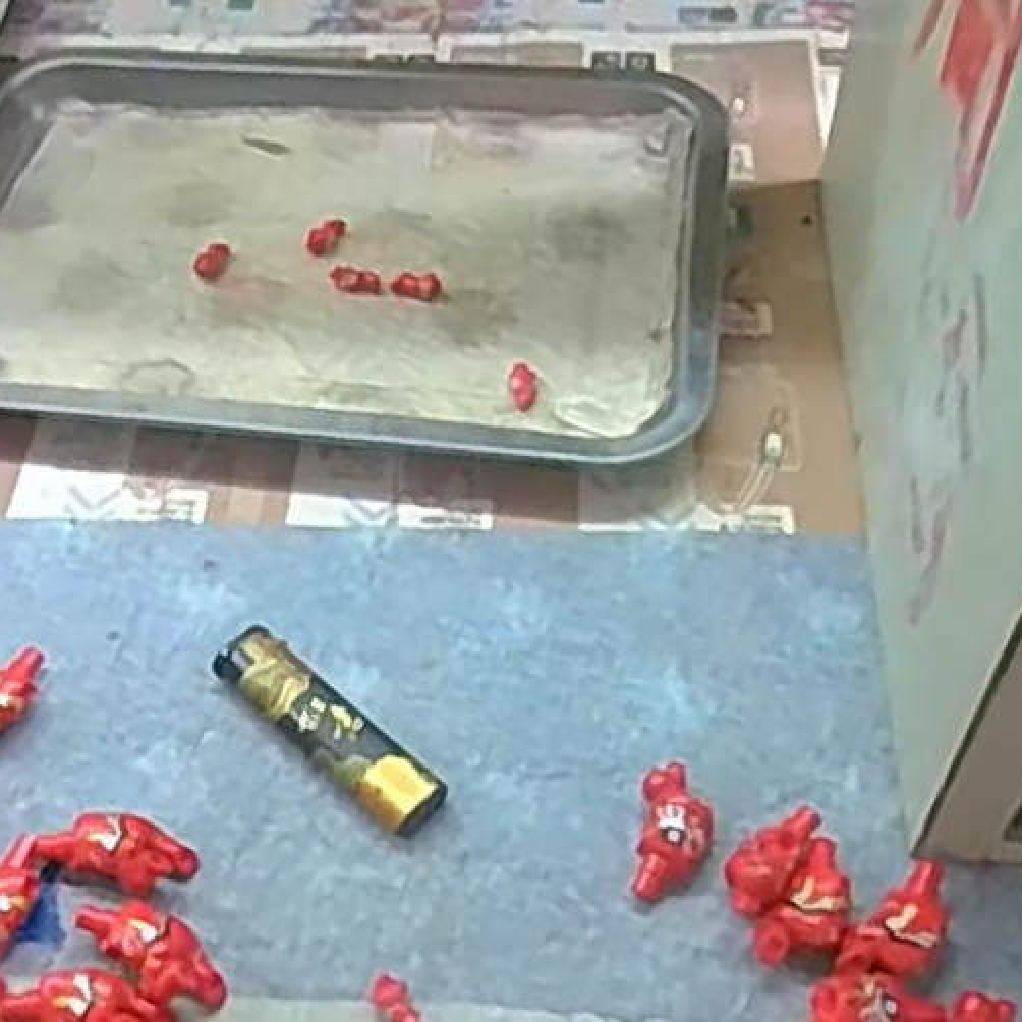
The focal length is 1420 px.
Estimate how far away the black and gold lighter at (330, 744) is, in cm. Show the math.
Edge pixels: (231, 640), (430, 819)
Physical span ≈ 7.8 cm
Span in the image = √((430 − 231)² + (819 − 640)²) = 268 px
Depth = focal length × physical span ÷ span in the image = 1420 × 7.8 ÷ 268 = 41.3 cm
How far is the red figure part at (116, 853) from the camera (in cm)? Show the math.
Edge pixels: (39, 835), (191, 879)
Physical span ≈ 4.4 cm
Span in the image = √((191 − 39)² + (879 − 835)²) = 158 px
Depth = focal length × physical span ÷ span in the image = 1420 × 4.4 ÷ 158 = 39.5 cm
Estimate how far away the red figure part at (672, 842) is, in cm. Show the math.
Edge pixels: (671, 761), (657, 903)
Physical span ≈ 3.9 cm
Span in the image = √((671 − 657)² + (903 − 761)²) = 143 px
Depth = focal length × physical span ÷ span in the image = 1420 × 3.9 ÷ 143 = 38.7 cm
